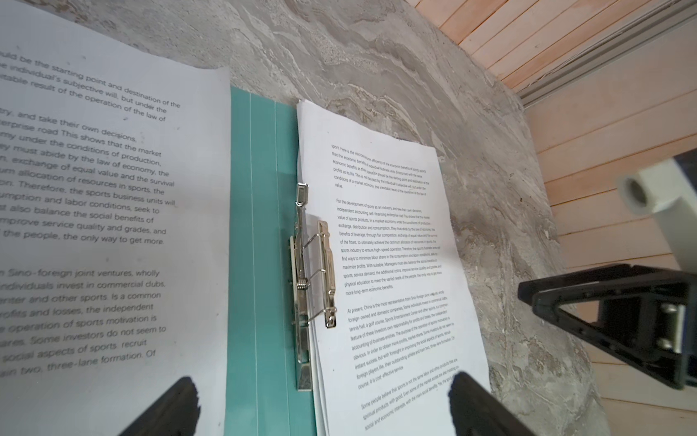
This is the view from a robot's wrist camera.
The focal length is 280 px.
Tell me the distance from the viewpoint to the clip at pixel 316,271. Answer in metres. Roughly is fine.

0.19

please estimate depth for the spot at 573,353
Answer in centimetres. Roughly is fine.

53

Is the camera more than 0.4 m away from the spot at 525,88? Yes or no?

Yes

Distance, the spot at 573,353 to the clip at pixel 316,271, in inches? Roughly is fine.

22

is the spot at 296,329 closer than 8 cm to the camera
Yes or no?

No

